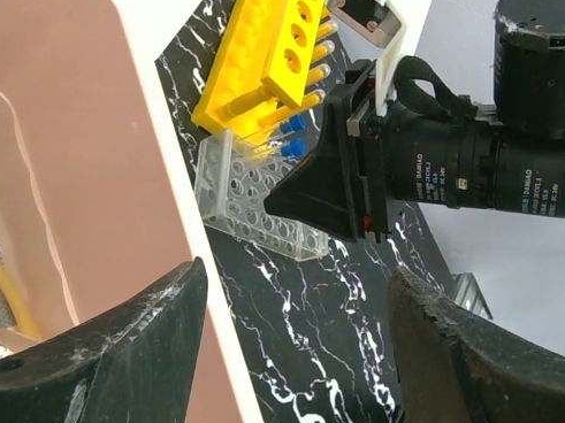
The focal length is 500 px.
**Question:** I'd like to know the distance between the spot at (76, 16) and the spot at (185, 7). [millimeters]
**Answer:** 235 millimeters.

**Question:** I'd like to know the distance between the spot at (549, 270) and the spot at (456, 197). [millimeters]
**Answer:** 535 millimeters.

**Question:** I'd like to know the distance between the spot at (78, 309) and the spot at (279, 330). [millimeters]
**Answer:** 212 millimeters.

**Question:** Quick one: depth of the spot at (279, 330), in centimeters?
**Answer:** 44.6 centimeters.

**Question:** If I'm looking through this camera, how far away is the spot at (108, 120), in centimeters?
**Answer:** 23.0 centimeters.

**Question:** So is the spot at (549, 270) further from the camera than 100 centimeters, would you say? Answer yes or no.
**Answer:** No.

